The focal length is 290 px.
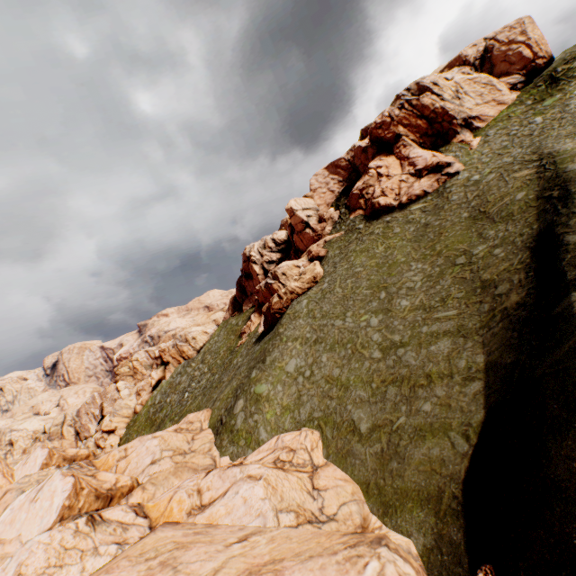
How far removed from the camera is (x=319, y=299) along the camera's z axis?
110ft

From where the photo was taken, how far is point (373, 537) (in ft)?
31.6

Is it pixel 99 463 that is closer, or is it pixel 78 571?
pixel 78 571

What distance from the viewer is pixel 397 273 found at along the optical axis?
28578 millimetres

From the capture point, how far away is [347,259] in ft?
119

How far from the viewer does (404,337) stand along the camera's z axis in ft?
72.0

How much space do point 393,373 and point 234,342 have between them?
36.0 metres

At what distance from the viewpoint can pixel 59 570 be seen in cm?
1192

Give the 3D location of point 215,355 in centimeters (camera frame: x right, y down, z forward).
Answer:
(-1353, 1252, 5378)

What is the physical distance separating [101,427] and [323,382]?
2304 inches

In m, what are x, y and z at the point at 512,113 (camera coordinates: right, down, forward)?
(28.14, -21.83, 36.09)

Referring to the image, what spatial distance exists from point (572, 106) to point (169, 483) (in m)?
49.8

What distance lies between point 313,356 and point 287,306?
10955mm

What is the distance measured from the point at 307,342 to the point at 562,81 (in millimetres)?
42546

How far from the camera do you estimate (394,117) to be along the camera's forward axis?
42.0m

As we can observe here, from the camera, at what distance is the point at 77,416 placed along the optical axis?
207 ft

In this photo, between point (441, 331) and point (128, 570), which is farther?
point (441, 331)

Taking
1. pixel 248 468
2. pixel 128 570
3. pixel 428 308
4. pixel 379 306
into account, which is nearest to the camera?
pixel 128 570

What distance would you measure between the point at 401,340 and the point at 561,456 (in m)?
13.8

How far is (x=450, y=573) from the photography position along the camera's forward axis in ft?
33.1

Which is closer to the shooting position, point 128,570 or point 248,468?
point 128,570

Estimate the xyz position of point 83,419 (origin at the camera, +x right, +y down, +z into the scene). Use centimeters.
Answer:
(-4408, 2838, 6200)

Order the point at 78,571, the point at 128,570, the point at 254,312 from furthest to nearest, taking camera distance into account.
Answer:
the point at 254,312
the point at 78,571
the point at 128,570
